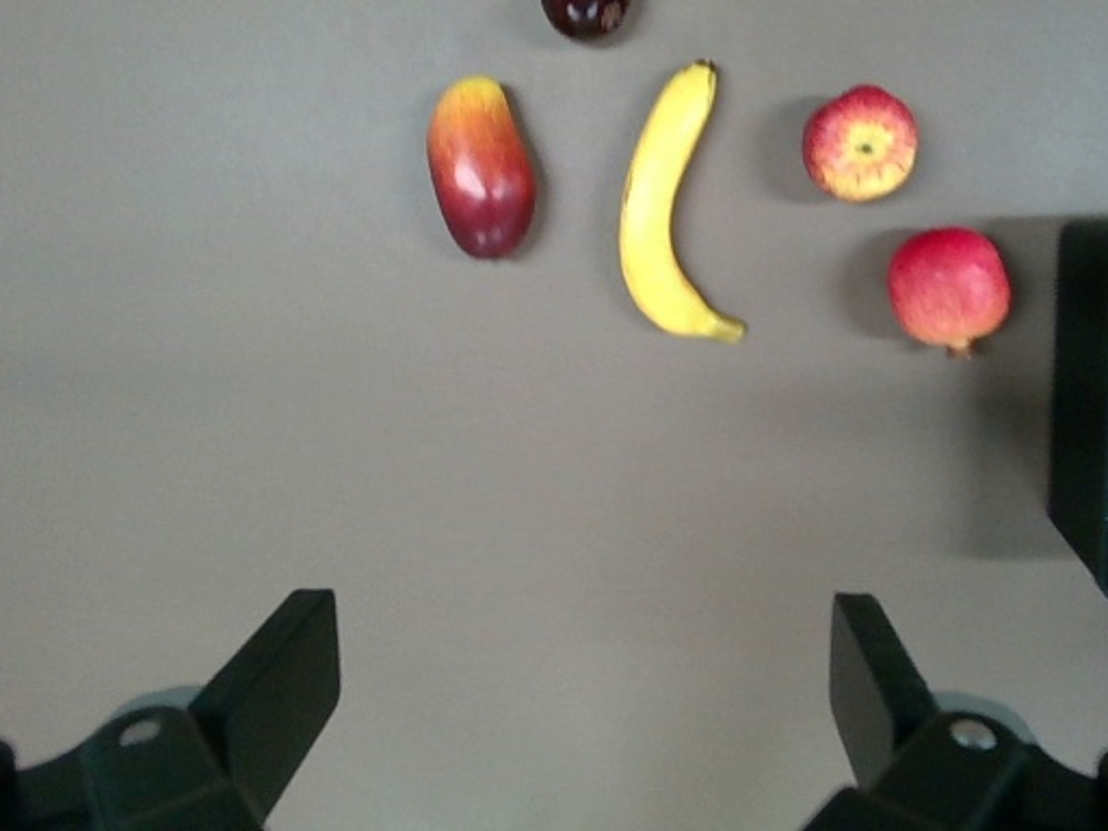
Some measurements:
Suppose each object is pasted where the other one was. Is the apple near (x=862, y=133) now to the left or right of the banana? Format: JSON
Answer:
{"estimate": "left"}
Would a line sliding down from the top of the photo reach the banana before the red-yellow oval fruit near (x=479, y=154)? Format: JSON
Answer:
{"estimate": "no"}
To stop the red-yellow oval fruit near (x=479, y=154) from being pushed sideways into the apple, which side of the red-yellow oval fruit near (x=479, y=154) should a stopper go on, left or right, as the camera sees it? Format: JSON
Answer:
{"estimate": "right"}
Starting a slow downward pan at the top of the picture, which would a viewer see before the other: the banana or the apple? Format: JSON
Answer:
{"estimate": "the apple"}
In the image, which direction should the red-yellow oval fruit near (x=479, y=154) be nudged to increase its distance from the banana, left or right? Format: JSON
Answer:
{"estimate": "left"}
